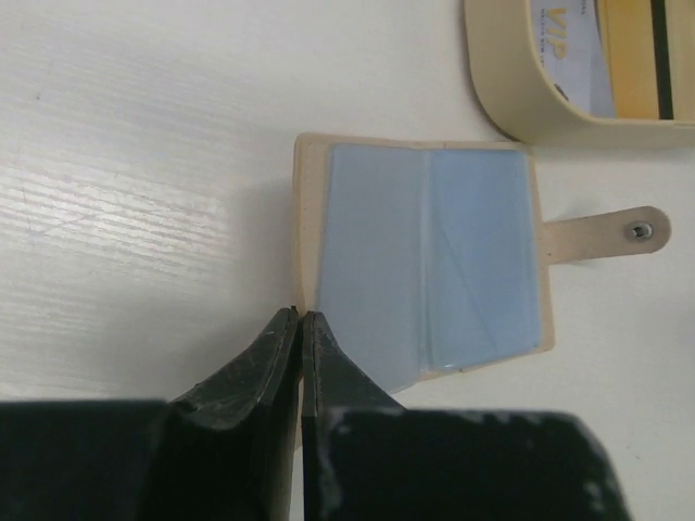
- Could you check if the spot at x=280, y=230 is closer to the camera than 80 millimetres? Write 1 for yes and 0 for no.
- 0
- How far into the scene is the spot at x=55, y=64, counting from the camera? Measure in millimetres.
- It's about 159 millimetres away.
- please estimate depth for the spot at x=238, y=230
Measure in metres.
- Close to 0.183 metres.
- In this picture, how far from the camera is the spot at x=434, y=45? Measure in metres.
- 0.226 metres from the camera.
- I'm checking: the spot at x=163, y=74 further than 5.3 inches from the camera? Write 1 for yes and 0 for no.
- 1
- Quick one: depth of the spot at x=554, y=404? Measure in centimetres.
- 24.4 centimetres from the camera.
